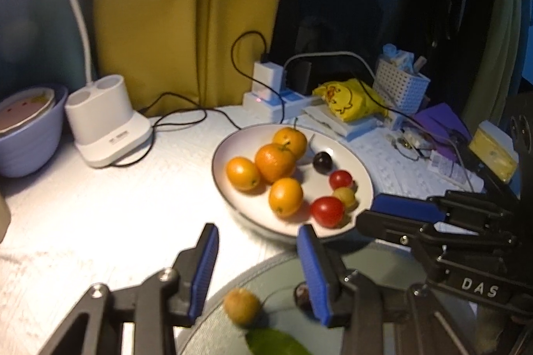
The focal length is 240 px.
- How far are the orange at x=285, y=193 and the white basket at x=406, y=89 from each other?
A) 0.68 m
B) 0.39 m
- B) 0.39 m
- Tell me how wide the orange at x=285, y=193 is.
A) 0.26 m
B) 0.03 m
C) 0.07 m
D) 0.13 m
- B) 0.03 m
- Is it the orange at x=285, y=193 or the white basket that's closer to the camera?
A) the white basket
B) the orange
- B) the orange
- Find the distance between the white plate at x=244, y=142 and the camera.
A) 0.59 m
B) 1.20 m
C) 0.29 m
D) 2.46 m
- C) 0.29 m
